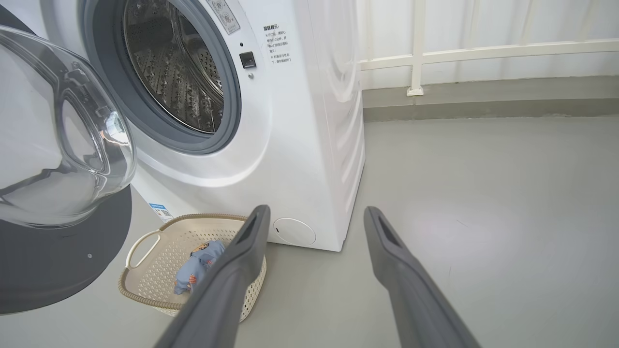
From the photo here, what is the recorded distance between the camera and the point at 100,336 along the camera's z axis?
0.534 metres

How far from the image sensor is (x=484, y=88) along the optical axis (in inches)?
39.69

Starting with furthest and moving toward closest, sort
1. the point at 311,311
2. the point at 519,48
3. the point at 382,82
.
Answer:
the point at 382,82, the point at 519,48, the point at 311,311

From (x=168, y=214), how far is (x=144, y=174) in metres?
0.151

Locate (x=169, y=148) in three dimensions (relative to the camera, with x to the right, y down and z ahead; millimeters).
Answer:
(-313, -54, 541)

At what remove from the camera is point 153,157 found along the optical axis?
22.57 inches

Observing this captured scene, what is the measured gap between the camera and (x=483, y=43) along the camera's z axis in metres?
0.941

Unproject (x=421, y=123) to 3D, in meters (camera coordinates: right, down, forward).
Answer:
(0.481, -0.206, 1.021)

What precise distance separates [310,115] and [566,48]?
1103mm

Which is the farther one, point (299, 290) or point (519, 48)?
point (519, 48)

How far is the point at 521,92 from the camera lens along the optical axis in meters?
0.924

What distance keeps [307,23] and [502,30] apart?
3.312 feet

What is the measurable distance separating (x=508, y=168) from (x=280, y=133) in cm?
71.0

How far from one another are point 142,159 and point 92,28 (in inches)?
10.96

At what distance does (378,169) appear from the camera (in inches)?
32.51

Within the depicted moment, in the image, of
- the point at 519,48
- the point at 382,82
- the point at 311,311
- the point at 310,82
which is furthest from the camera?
the point at 382,82

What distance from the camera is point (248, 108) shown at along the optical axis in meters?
0.409

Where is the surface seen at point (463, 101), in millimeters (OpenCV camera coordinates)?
(621, -283, 952)

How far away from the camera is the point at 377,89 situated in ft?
3.942

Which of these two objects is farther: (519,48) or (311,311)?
(519,48)

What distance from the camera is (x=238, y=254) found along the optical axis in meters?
0.076

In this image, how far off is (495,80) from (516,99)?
0.223 metres

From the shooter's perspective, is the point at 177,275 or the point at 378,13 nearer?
the point at 177,275
